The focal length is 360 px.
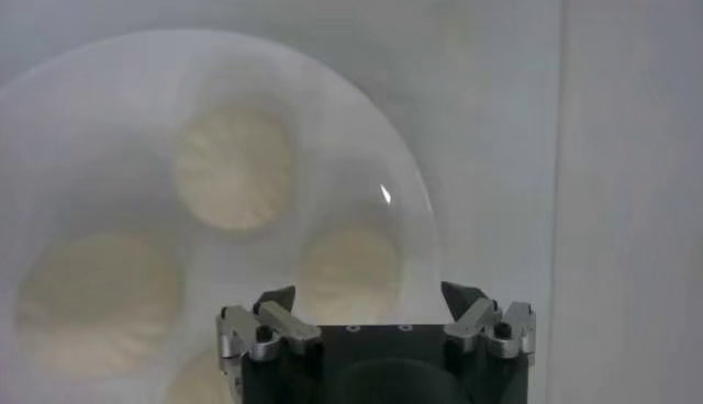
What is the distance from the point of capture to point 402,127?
0.993ft

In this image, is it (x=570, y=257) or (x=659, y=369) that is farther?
(x=659, y=369)

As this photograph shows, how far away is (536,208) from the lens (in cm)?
36.0

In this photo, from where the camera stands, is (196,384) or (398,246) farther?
(398,246)

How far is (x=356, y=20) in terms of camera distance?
0.947 ft

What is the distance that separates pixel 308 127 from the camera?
0.261 meters

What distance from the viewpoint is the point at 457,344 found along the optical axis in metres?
0.148

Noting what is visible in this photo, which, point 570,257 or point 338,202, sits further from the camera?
point 570,257

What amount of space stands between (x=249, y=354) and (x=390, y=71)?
24.3cm

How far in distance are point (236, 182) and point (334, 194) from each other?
0.231ft

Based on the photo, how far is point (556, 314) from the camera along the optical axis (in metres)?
0.370

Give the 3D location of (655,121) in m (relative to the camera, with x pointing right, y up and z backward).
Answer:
(0.369, 0.107, -0.439)

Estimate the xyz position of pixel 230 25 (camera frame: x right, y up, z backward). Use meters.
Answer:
(-0.087, 0.128, -0.251)

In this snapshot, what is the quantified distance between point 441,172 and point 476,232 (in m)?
0.065

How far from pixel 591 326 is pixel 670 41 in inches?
14.67

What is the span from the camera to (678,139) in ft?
1.498

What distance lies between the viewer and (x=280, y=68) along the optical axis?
0.806ft
